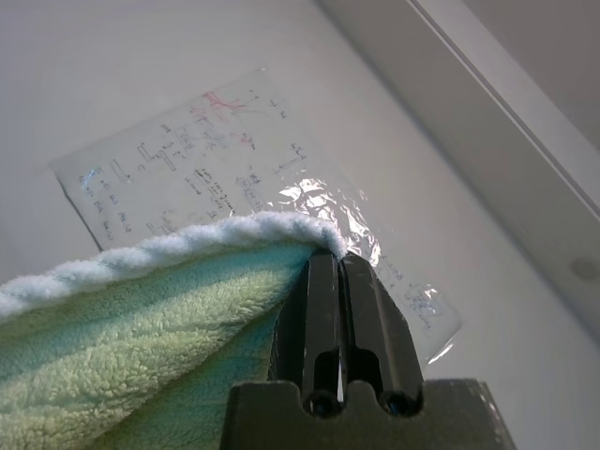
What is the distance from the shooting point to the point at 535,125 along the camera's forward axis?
115.3 centimetres

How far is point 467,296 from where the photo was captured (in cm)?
127.3

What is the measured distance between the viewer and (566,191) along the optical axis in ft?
3.802

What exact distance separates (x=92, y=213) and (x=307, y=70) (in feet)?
2.825

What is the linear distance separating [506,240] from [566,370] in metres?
0.492

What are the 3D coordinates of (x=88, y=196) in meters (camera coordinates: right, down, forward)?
(-0.577, -0.077, 1.033)

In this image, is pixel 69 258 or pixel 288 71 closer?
pixel 69 258

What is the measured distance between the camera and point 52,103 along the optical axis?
42.14 inches

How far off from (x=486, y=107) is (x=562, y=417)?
107.3cm

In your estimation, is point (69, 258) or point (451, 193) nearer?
point (69, 258)

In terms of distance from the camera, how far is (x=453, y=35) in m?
1.161

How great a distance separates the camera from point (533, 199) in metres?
1.251

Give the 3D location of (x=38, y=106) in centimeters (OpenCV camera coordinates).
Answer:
(-73.6, -33.8, 105.8)

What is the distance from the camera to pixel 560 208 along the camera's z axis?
1204 mm

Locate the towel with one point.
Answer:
[140, 308]

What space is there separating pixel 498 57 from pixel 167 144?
1086 millimetres

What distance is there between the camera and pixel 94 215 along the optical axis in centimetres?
102.5
